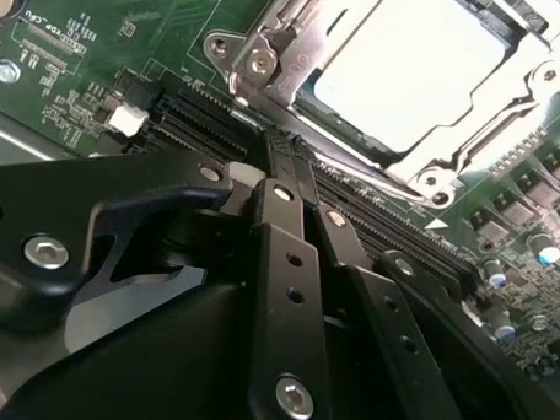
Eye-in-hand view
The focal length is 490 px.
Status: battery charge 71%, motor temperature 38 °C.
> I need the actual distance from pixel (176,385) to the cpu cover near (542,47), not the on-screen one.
13.3 cm.
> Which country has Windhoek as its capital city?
Namibia
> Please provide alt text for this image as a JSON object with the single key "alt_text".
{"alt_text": "Black gripper fingers positioned over slots on a green computer motherboard near a metal-framed processor socket"}
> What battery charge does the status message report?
The reported battery charge is 71%.
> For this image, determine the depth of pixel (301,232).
10.7 cm.
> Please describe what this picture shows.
A black robotic gripper with visible screws reaches towards the black memory slots on a green circuit board, beside a processor socket with a metal frame.
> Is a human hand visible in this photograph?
No, none is visible.
